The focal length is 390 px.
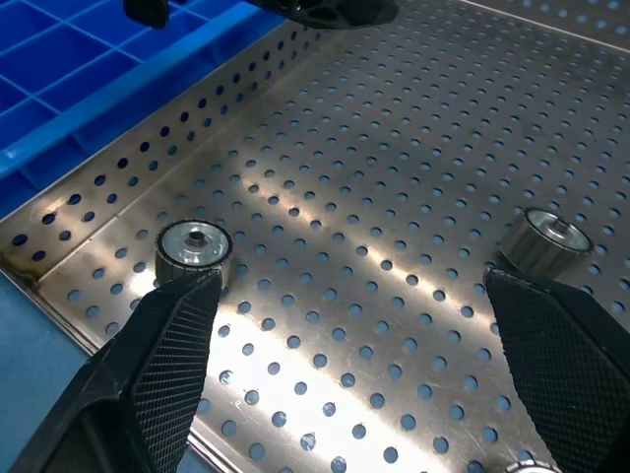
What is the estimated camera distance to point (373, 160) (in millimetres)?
286

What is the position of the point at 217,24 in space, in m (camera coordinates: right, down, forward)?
(-0.062, -0.144, 0.264)

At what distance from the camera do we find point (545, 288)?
0.080 meters

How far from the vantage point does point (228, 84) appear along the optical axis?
0.278 m

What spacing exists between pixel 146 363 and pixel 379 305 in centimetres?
17.1

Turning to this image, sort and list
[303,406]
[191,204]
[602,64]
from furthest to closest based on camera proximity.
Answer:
[602,64]
[191,204]
[303,406]

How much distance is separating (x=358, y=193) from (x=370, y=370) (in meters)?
0.117

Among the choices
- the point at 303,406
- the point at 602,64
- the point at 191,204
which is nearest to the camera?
the point at 303,406

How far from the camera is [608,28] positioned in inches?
15.31

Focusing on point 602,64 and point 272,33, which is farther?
point 602,64

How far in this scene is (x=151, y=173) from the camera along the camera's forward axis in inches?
10.14

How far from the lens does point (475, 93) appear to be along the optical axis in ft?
1.102

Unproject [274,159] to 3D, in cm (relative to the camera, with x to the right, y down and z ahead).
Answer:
(-2.4, -5.5, 28.2)

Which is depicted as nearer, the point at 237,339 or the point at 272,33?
the point at 237,339

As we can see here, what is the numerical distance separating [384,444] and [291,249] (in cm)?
11.6

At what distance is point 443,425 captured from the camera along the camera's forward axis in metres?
0.187

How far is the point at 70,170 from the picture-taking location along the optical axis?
0.695 feet

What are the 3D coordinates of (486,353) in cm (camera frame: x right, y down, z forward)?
(9.6, 6.3, 20.7)

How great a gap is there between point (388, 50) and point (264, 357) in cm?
30.8

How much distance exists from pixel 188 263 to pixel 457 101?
26.2 cm

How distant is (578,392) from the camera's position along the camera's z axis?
6.8cm

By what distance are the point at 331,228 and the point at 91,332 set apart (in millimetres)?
148
